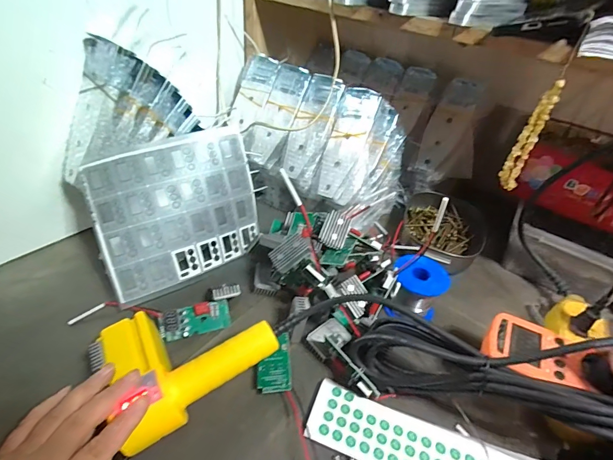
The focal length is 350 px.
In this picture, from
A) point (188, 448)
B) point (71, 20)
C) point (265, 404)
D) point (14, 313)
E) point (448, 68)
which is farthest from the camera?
point (448, 68)

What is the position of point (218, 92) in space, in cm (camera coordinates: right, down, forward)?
(-14.8, -23.0, 59.1)

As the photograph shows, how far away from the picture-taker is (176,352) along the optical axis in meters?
0.39

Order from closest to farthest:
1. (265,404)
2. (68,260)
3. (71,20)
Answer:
(265,404) < (68,260) < (71,20)

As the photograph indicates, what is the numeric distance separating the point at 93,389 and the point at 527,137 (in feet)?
1.60

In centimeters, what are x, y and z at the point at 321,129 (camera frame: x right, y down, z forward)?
(2.2, -14.5, 51.0)

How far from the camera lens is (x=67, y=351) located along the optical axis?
38.4 cm

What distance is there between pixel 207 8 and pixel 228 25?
1.71 inches

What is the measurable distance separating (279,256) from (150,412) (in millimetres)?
196

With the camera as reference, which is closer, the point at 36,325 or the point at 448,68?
the point at 36,325

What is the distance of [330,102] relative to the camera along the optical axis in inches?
19.81

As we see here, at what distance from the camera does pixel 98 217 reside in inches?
15.81

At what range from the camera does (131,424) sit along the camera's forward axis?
0.883ft

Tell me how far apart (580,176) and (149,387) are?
0.59 meters

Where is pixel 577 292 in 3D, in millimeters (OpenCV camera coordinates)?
(372, 86, 485)

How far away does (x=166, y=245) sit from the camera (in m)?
0.43

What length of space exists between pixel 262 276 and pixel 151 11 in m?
0.38

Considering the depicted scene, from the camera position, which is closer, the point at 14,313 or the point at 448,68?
the point at 14,313

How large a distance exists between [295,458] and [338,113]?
0.43 meters

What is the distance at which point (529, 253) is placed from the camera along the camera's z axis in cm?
50.5

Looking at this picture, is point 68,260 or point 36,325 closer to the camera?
point 36,325

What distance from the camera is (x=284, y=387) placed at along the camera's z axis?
0.35m

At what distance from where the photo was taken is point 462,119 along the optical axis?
0.57m
